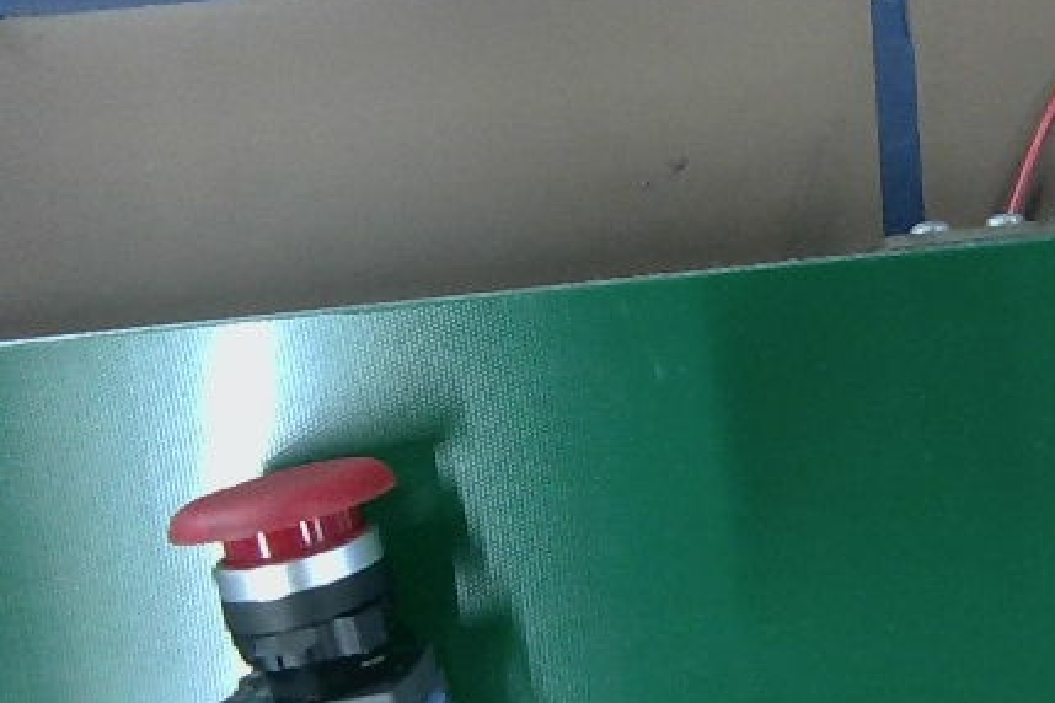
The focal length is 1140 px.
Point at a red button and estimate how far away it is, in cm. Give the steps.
Location: (286, 514)
Edges: (181, 545), (394, 484)
Size in the image = sqrt((394 - 181)^2 + (545 - 484)^2) = 222 px
Real size ≈ 3.9 cm
Distance from the camera = focal length * real size / size in the image = 1140 * 3.9 / 222 = 20.0 cm
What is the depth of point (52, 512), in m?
0.227
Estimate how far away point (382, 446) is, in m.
0.222
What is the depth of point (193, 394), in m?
0.223
